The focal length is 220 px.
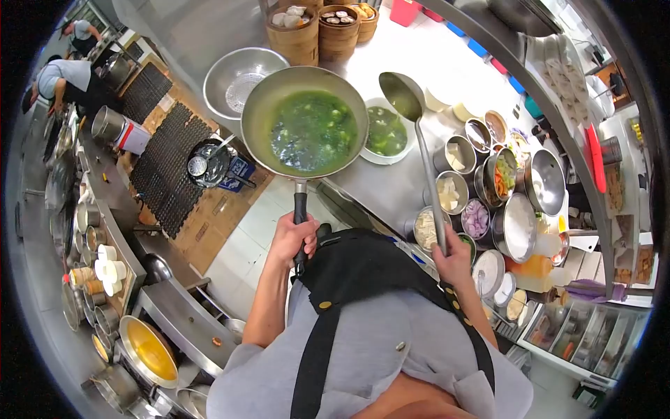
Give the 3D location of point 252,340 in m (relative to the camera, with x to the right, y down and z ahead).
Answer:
(-0.162, 0.262, 0.332)

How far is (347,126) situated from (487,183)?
435mm

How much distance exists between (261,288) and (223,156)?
3.022 ft

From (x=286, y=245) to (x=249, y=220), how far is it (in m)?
1.12

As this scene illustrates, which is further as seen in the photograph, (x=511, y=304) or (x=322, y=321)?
(x=511, y=304)

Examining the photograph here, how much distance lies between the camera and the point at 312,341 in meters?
0.19

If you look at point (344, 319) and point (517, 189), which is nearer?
point (344, 319)

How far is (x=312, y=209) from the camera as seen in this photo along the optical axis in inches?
55.89

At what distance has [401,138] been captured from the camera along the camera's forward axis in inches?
23.02

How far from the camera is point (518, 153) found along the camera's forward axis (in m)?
0.60

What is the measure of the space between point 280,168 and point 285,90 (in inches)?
8.13

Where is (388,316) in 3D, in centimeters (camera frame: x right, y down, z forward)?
(5.8, 12.6, 21.5)

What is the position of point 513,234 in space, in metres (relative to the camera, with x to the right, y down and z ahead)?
(0.554, 0.095, 0.503)

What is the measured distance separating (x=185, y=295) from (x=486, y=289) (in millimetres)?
1289

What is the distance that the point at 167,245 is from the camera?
1.26 m

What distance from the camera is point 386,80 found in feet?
1.24

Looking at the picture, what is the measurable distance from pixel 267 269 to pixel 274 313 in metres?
0.09

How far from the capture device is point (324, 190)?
1038 mm

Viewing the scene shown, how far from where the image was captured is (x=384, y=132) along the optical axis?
1.925ft

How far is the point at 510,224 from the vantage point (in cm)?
50.7

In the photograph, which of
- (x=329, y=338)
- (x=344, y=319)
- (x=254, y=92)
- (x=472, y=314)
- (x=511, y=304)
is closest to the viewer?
(x=329, y=338)

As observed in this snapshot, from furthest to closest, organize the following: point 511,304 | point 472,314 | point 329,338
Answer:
point 511,304, point 472,314, point 329,338
